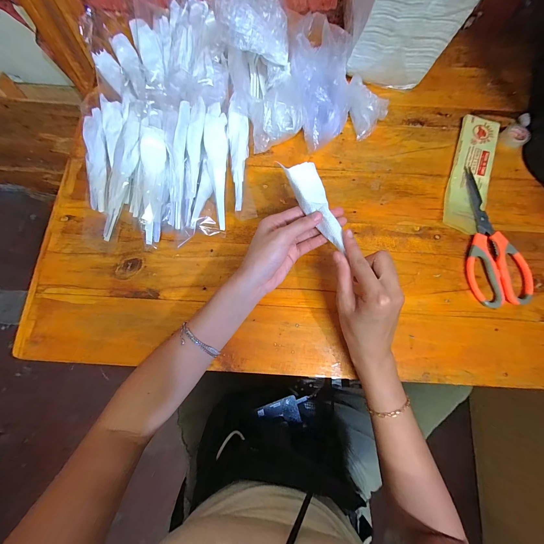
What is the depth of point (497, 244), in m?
0.340
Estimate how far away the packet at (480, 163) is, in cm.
36.7
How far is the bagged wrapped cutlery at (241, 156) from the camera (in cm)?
35.6
